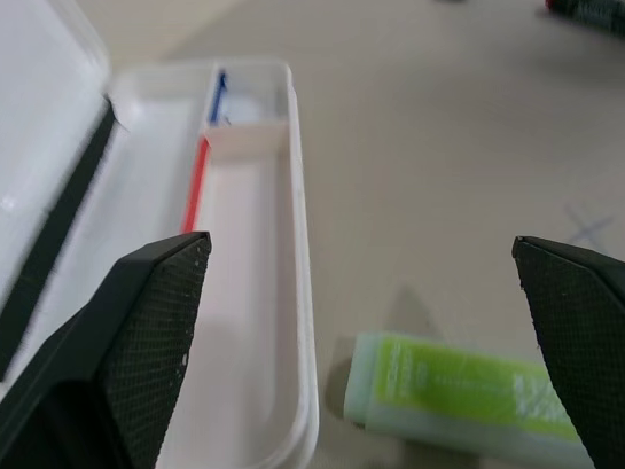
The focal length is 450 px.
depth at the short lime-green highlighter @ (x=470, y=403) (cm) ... 11.3
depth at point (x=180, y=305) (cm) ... 8.7
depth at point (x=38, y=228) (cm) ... 15.0
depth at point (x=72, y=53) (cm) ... 20.3
